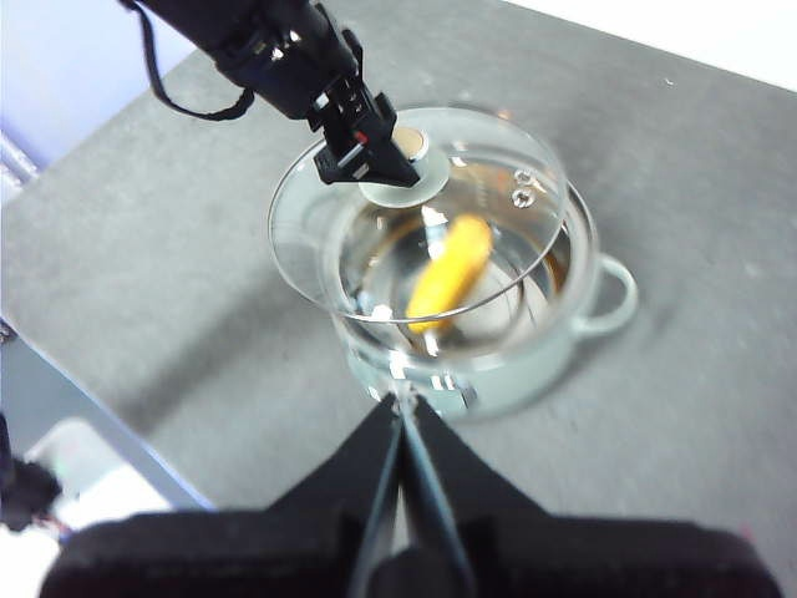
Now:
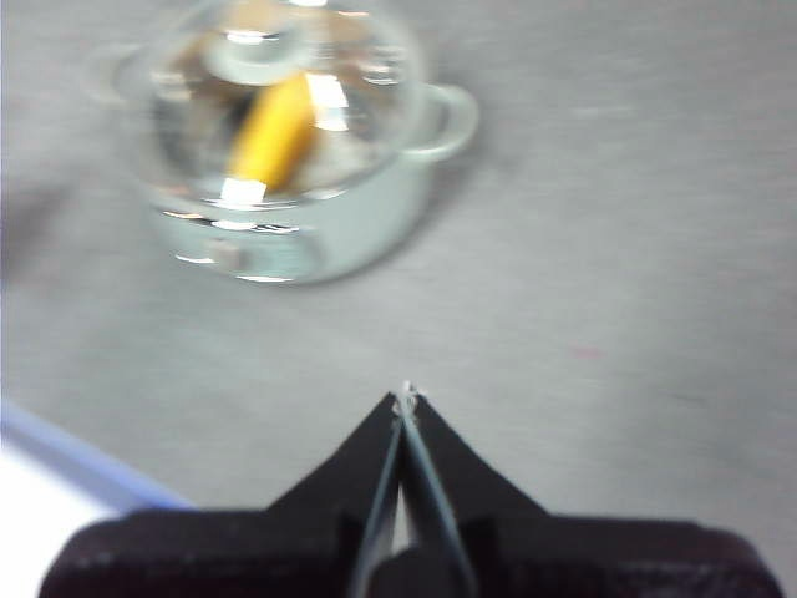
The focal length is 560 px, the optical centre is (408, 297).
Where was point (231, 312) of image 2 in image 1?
hidden
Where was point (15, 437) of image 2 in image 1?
hidden
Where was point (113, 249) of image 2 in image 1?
[295, 354]
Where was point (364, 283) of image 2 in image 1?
[516, 420]
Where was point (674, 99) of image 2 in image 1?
out of view
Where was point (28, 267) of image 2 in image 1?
[223, 360]
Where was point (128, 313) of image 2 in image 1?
[302, 417]
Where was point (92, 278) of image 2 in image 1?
[275, 379]
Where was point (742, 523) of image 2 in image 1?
out of view
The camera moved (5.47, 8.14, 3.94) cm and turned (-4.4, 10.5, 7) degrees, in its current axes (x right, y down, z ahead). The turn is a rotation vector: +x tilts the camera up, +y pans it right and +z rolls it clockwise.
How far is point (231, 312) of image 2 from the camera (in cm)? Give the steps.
Match in image 1: hidden, so can't triangulate
Depth by eye ≈ 50.3 cm
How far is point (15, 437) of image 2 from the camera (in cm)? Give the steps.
Match in image 1: hidden, so can't triangulate
Depth by eye ≈ 45.9 cm
